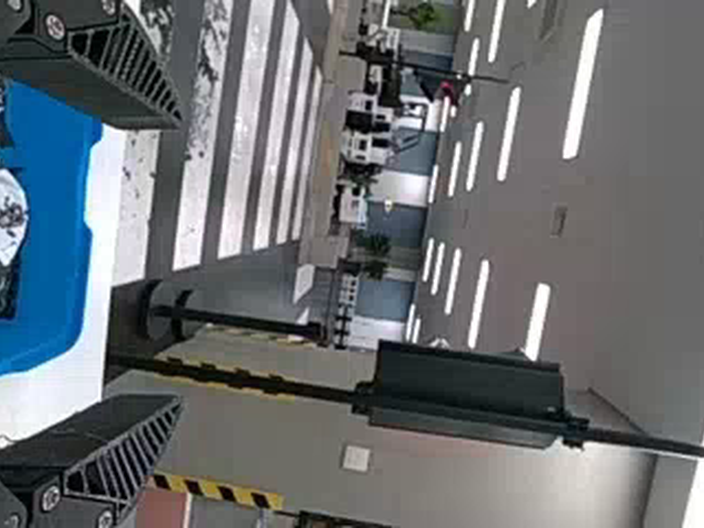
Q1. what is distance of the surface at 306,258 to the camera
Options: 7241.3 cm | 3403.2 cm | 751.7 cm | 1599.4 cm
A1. 751.7 cm

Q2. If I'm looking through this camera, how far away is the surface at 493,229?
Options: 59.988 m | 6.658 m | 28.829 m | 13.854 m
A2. 6.658 m

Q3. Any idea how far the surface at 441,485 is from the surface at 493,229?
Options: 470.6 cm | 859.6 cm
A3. 470.6 cm

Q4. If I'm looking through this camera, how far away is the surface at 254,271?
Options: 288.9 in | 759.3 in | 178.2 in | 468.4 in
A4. 178.2 in

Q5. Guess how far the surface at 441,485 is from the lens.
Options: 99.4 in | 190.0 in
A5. 99.4 in

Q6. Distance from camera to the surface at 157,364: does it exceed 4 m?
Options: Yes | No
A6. No

